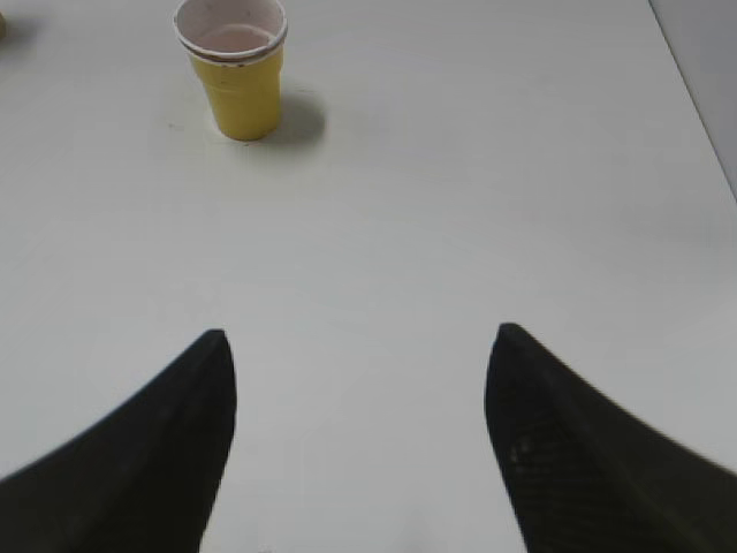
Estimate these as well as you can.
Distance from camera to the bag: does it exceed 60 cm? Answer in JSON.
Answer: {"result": null}
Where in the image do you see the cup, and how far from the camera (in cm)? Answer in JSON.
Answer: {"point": [233, 66], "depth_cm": 34.4}
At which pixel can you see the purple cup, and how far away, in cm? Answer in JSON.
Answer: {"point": null, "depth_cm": null}
